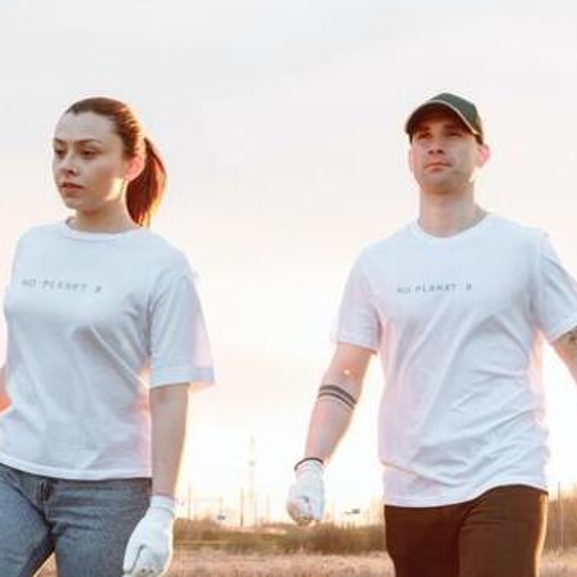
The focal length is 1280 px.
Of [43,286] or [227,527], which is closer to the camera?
[43,286]

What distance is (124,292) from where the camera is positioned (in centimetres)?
350

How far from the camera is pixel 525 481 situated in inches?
142

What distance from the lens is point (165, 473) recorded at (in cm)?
340

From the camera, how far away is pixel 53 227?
3.76 metres

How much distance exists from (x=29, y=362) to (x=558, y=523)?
151 feet

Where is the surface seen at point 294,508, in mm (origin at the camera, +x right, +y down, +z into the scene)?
(16, 666, 3850)

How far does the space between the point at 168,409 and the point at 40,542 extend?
1.66ft

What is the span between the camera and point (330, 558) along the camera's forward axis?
1424 inches

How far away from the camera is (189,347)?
11.5 feet

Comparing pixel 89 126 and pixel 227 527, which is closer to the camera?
pixel 89 126

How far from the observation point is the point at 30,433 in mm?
3472

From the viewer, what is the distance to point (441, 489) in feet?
12.2

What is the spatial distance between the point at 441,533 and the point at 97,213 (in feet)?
4.46

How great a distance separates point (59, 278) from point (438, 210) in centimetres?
120

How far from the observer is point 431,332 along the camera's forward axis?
12.5 feet

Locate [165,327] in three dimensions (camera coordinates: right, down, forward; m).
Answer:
(-0.33, 0.11, 3.49)

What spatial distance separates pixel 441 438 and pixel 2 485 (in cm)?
125

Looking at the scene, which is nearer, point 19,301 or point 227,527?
point 19,301

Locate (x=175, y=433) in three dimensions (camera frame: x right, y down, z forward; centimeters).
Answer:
(-30, 39, 342)

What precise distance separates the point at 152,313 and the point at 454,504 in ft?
3.38
